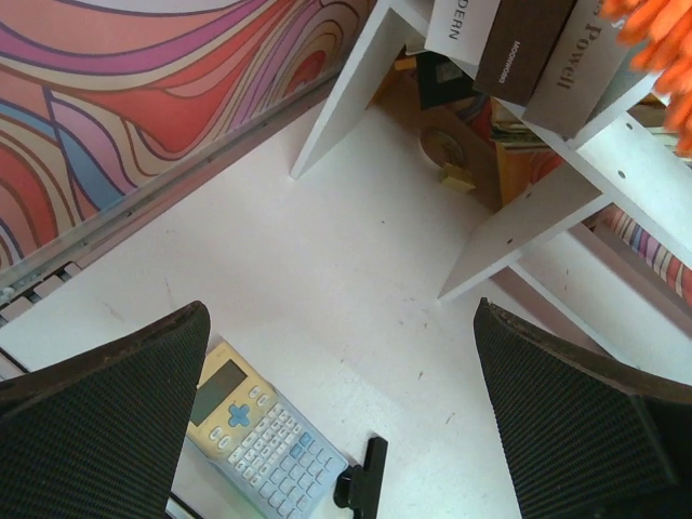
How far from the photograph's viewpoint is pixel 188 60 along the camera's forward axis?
405 mm

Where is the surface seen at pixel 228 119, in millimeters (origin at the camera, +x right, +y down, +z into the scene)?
(-155, -184, 559)

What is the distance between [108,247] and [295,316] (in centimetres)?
19.6

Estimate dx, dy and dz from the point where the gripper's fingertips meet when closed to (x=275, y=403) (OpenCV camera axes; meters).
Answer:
(-0.062, 0.113, 0.233)

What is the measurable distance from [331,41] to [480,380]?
1.774 ft

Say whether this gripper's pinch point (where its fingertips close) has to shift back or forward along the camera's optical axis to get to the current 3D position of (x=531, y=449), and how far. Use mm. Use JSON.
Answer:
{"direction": "back", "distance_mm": 46}

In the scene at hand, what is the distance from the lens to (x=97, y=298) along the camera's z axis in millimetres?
375

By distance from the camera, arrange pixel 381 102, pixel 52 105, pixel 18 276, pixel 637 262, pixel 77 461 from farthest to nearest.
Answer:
pixel 637 262 > pixel 381 102 > pixel 18 276 > pixel 52 105 > pixel 77 461

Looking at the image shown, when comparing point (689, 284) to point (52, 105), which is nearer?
point (52, 105)

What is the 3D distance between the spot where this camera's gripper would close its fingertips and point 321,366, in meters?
0.301

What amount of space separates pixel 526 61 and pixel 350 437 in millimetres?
355

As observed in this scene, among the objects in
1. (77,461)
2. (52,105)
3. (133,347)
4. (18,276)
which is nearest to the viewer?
(77,461)

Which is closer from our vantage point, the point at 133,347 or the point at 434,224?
the point at 133,347

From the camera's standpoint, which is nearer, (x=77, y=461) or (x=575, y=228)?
(x=77, y=461)

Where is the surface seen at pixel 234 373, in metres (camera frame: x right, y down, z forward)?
(-0.101, 0.103, 0.381)

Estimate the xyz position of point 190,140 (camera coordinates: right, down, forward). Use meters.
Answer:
(-0.190, -0.146, 0.518)

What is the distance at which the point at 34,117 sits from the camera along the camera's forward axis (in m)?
0.305

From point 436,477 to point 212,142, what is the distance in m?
0.486

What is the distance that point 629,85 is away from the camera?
0.300m

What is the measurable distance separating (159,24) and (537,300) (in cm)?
57.7

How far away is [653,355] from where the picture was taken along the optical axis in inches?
18.71

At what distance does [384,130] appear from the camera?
2.151 ft

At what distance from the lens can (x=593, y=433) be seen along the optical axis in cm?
7.8

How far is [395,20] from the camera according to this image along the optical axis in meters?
0.395

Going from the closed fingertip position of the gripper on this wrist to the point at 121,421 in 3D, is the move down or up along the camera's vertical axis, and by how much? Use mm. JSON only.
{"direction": "down", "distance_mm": 17}

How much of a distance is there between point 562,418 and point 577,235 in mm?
501

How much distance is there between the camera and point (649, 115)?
1.470 ft
